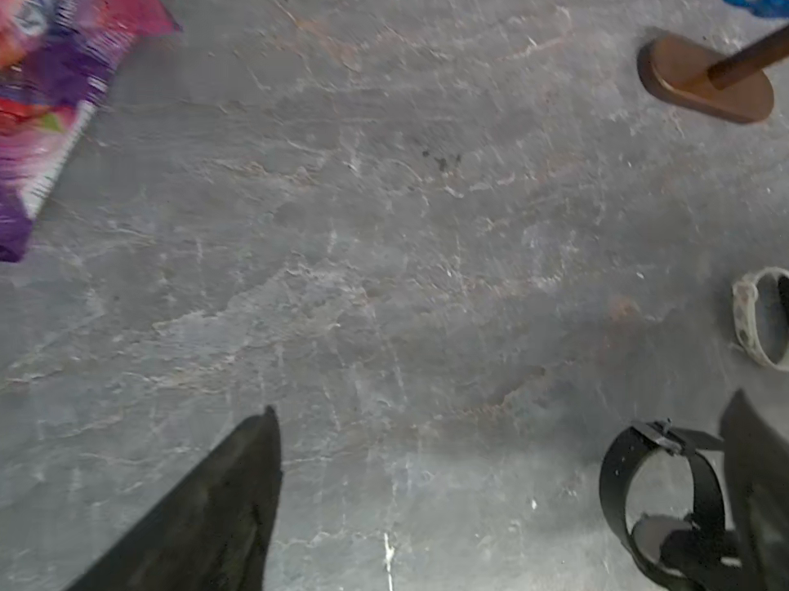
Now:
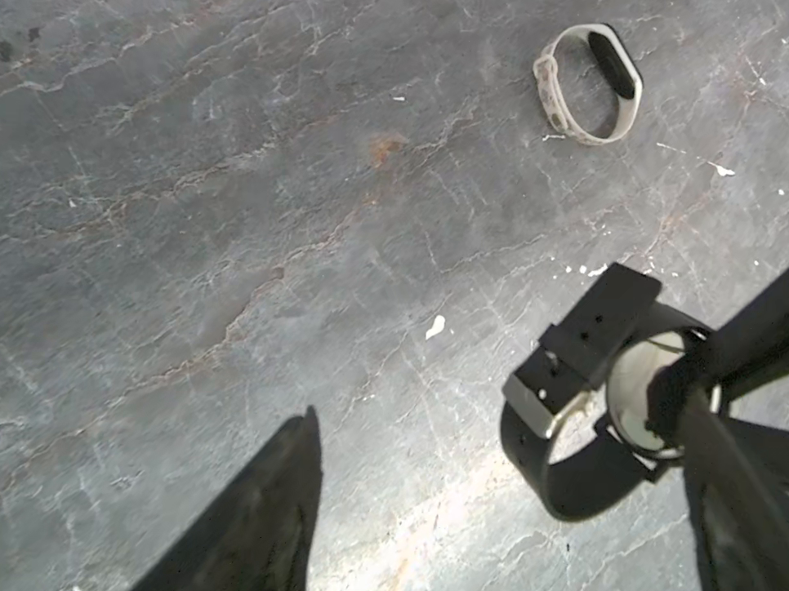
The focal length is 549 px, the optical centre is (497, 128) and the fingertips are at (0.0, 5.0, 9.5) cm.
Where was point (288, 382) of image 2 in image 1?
[529, 454]
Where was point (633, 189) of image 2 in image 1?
[786, 416]
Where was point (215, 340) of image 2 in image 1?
[496, 402]
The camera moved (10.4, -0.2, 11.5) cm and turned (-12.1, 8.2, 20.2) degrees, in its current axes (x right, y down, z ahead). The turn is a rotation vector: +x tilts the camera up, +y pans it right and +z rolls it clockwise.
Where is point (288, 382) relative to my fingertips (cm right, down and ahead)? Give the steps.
Match in image 1: (529, 454)
Lens distortion: small
Corrected for the turn = (529, 454) rotated by (12.1, -8.2, -20.2) degrees = (533, 298)
Shift in x = 533 − 288 = 245 px
Pixels from centre = 533 − 497 = 36 px
Depth = (focal length × move right − pixels from centre × move ahead) ÷ shift = (549 × 10.4 − 36 × 11.5) ÷ 245 = (5709.6 − 414) ÷ 245 = 5295.6 ÷ 245 = 21.6 cm
Right of the camera ≈ -8.2 cm
Down from the camera ≈ 9.4 cm
From the fingertips = (right, down, depth) − fingertips = (-8.2, 9.4, 21.6) − (0.0, 5.0, 9.5) = (-8.2, 4.4, 12.1) cm
Between the fingers? no
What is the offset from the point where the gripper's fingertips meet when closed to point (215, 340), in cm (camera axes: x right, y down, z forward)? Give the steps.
Match in image 1: (496, 402)
Lens distortion: small
Corrected for the turn = (496, 402) rotated by (12.1, -8.2, -20.2) degrees = (490, 269)
Shift in x = 490 − 215 = 275 px
Pixels from centre = 490 − 497 = -7 px
Depth = (focal length × move right − pixels from centre × move ahead) ÷ shift = (549 × 10.4 − (-7) × 11.5) ÷ 275 = (5709.6 − (-80.5)) ÷ 275 = 5790.1 ÷ 275 = 21.1 cm
Right of the camera ≈ -10.9 cm
Down from the camera ≈ 7.7 cm
From the fingertips = (right, down, depth) − fingertips = (-10.9, 7.7, 21.1) − (0.0, 5.0, 9.5) = (-10.9, 2.7, 11.6) cm
Between the fingers? no
